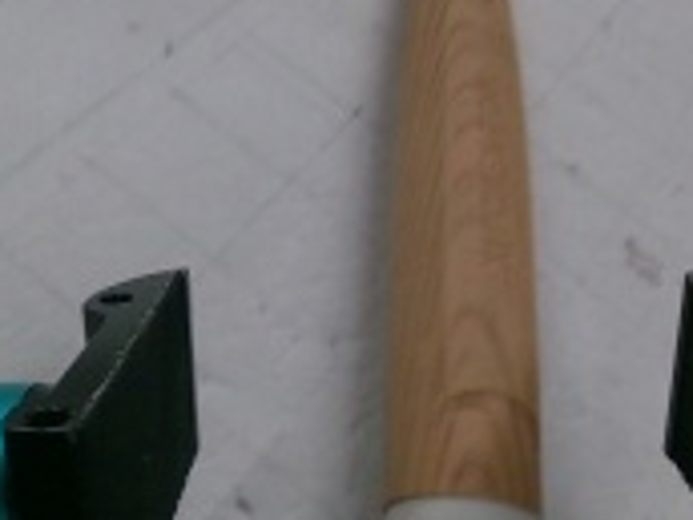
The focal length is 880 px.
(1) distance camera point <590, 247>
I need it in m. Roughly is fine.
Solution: It's 0.15 m away.
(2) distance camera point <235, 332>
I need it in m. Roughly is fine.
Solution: It's 0.13 m away.
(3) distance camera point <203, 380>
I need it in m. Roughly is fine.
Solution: It's 0.12 m away.
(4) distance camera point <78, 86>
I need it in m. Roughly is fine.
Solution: It's 0.14 m away.
